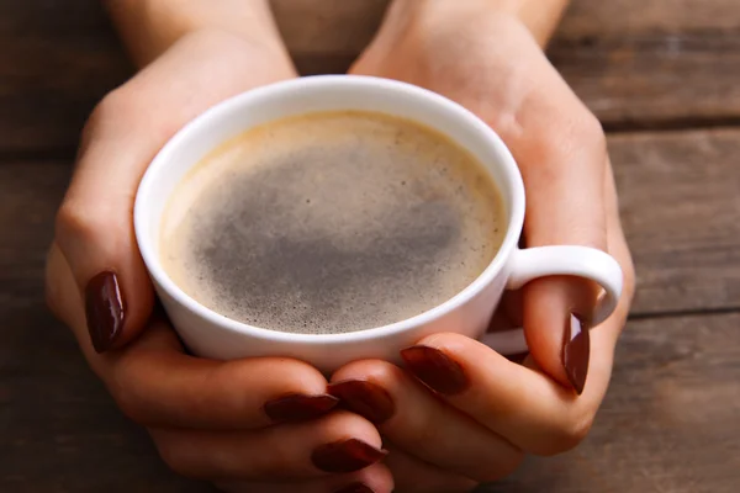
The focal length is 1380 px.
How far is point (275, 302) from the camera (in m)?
0.33
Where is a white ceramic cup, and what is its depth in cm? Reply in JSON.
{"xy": [382, 338], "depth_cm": 31.0}
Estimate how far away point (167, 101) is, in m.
0.38
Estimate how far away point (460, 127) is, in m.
0.36
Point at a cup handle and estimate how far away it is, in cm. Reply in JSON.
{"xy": [559, 268], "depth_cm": 32.4}
